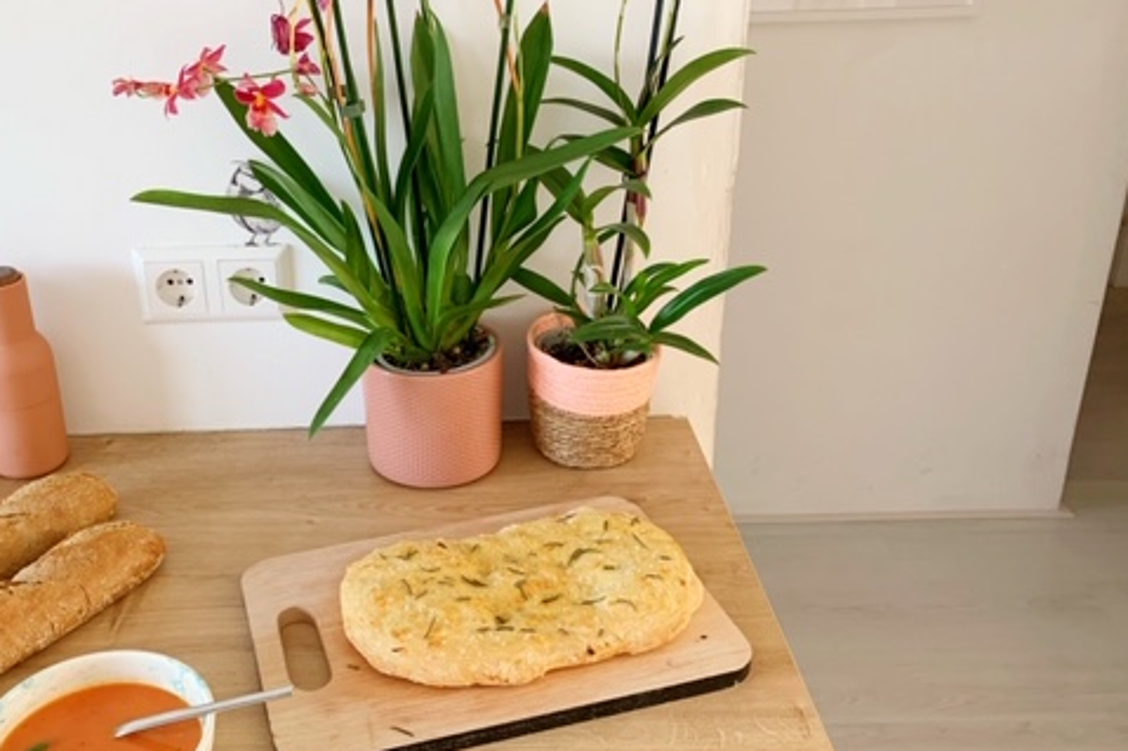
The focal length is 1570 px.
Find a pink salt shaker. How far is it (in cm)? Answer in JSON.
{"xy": [15, 380], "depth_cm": 140.6}
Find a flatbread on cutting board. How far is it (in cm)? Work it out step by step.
Position in the image: (519, 601)
Endpoints: (344, 620), (698, 577)
Span in the image = sqrt((698 - 344)^2 + (620 - 577)^2) = 357 px
Real span: about 26.8 cm
Depth = focal length * real span / span in the image = 1570 * 26.8 / 357 = 117.9 cm
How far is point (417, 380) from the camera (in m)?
1.374
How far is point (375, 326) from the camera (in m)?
1.377
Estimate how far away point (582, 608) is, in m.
1.180
